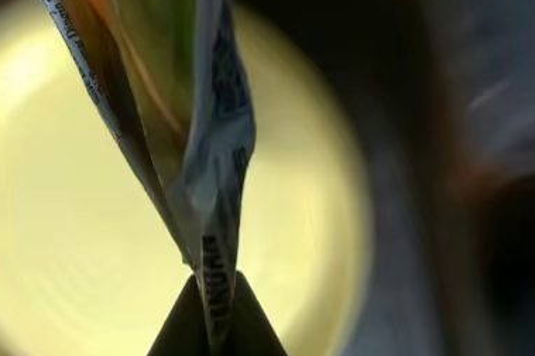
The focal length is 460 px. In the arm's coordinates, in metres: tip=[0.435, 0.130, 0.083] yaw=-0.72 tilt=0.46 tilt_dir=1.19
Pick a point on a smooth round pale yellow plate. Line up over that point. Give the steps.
Smooth round pale yellow plate: at (16, 247)
Spot straight below the gripper: (245, 233)
Gap right in the picture ≈ -0.096 m
Gap up in the picture ≈ -0.009 m
Picture right, in the arm's axes = (cos(yaw), sin(yaw)) = (cos(-0.72), sin(-0.72)) = (0.752, -0.659)
Picture up, in the arm's axes = (-sin(yaw), cos(yaw)) = (0.659, 0.752)
Move = gap right × picture right + gap up × picture up = -0.096 × (0.752, -0.659) + (-0.009) × (0.659, 0.752) = (-0.078, 0.056) m
Target = tip + move = (0.435, 0.130) + (-0.078, 0.056) = (0.357, 0.186) m
Distance to move = √((-0.078)² + 0.056²) = 0.096 m
Lined up before moving (within 0.02 m)? 0.096 ≥ 0.02, so no
